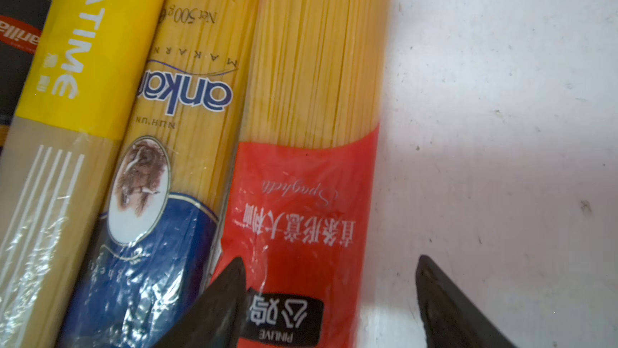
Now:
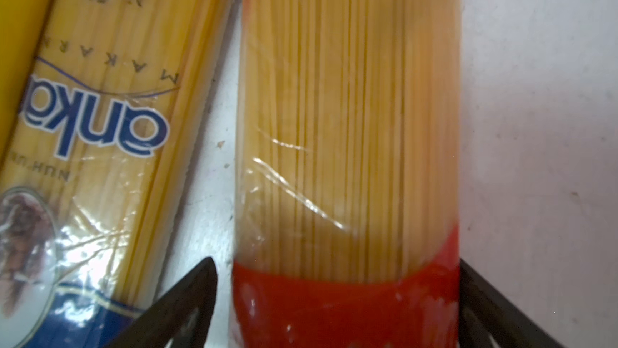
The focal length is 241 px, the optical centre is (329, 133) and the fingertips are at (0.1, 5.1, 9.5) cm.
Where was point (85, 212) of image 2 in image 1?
[184, 147]
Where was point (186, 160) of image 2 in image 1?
[242, 115]
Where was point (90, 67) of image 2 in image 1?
[185, 60]
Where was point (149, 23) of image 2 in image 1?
[218, 32]
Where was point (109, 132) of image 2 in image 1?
[197, 97]
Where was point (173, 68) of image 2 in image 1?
[234, 57]
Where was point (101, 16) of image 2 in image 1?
[190, 31]
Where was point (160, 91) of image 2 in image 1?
[226, 71]
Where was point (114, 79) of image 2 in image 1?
[199, 66]
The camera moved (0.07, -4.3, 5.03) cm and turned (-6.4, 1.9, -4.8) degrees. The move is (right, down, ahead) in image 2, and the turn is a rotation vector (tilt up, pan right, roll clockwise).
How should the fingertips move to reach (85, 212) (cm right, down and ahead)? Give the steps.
In image 1: (184, 147)
Lens distortion: small
Without the rotation = (184, 147) rotated by (6.4, -1.9, 4.8) degrees = (173, 107)
Parallax in y = 107 - 212 = -105 px
Pixels from centre = 107 - 133 = -26 px
Depth = (focal length * move down - pixels from centre * move ahead) / parallax = (241 * (-4.3) - (-26) * 5.03) / (-105) = (-1036.3 - (-130.78)) / (-105) = -905.52 / (-105) = 8.6 cm
Right of the camera = (x - centre x) * depth / focal length = (85 - 329) * 8.6 / 241 = -8.7 cm
Down from the camera = (y - centre y) * depth / focal length = (212 - 133) * 8.6 / 241 = 2.8 cm
From the fingertips = (right, down, depth) - fingertips = (-8.7, 2.8, 8.6) - (0.1, 5.1, 9.5) = (-8.8, -2.3, -0.9) cm
Between the fingers? no
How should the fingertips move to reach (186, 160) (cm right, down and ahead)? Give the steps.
In image 1: (242, 115)
Lens distortion: small
Without the rotation = (242, 115) rotated by (6.4, -1.9, 4.8) degrees = (234, 79)
Parallax in y = 79 - 160 = -81 px
Pixels from centre = 79 - 133 = -54 px
Depth = (focal length * move down - pixels from centre * move ahead) / parallax = (241 * (-4.3) - (-54) * 5.03) / (-81) = (-1036.3 - (-271.62)) / (-81) = -764.68 / (-81) = 9.4 cm
Right of the camera = (x - centre x) * depth / focal length = (186 - 329) * 9.4 / 241 = -5.6 cm
Down from the camera = (y - centre y) * depth / focal length = (160 - 133) * 9.4 / 241 = 1.1 cm
From the fingertips = (right, down, depth) - fingertips = (-5.6, 1.1, 9.4) - (0.1, 5.1, 9.5) = (-5.7, -4.0, -0.1) cm
Between the fingers? no
